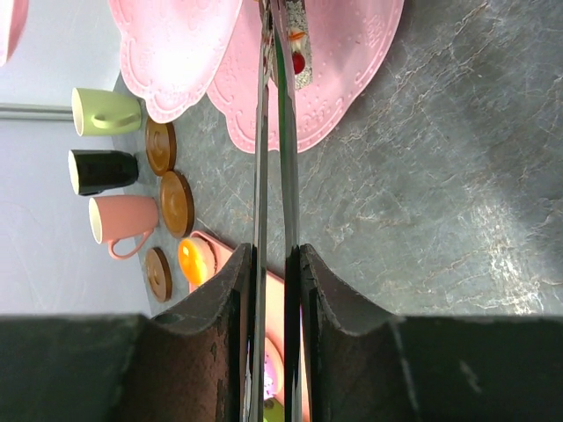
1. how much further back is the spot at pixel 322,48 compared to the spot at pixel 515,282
Approximately 8.2 centimetres.
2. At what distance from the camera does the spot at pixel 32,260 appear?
Approximately 71.6 centimetres.
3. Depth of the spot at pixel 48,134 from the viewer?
Approximately 79.9 centimetres.
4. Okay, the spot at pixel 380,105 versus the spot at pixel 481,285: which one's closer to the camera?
The spot at pixel 481,285.
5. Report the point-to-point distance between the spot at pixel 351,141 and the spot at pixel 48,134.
Approximately 80.5 centimetres.
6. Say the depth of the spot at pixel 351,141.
Approximately 27.6 centimetres.
